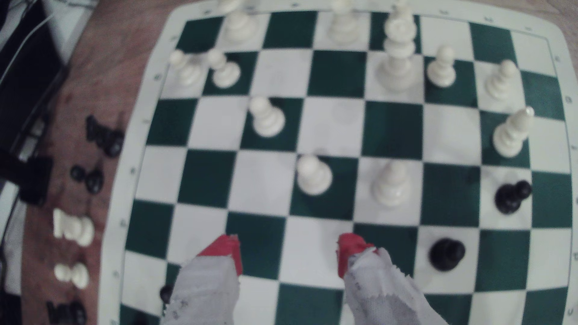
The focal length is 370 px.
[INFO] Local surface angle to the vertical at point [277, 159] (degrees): 90
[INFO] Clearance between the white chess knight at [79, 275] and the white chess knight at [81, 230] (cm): 1.4
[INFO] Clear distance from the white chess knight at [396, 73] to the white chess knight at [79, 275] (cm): 24.6
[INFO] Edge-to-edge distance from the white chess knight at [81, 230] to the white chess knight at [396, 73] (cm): 22.6
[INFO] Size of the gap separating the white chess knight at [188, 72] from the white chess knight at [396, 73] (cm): 12.4
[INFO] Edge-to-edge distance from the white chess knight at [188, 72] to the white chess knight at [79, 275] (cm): 15.7
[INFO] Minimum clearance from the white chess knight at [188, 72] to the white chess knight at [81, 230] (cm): 12.5
